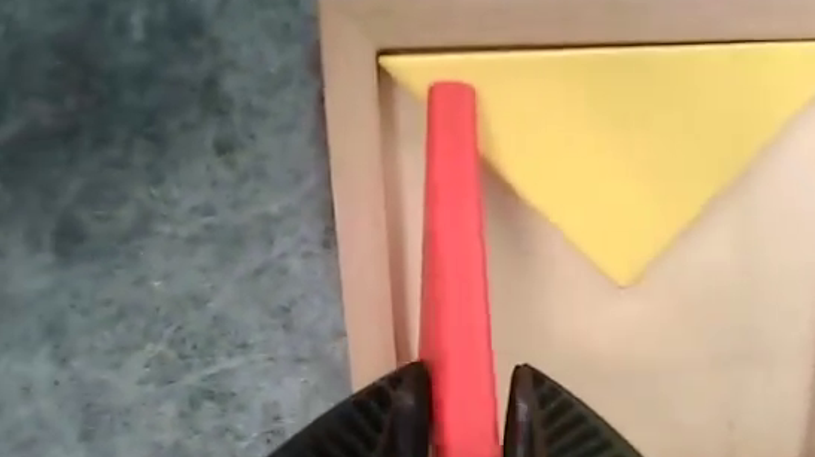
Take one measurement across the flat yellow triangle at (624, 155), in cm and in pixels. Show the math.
Physical size ~ 5.0 cm
Opposite edges: (621, 48), (629, 283)
Size in pixels = sqrt((629 - 621)**2 + (283 - 48)**2) = 235 px
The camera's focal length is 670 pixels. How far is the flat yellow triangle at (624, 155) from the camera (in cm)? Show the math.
Distance = focal length * physical size / size in pixels = 670 * 5.0 / 235 = 14.3 cm
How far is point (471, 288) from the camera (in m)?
0.116
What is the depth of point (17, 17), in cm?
12.6
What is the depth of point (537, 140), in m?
0.141
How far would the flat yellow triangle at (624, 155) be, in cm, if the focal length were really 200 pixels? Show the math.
Distance = focal length * physical size / size in pixels = 200 * 5.0 / 235 = 4.3 cm
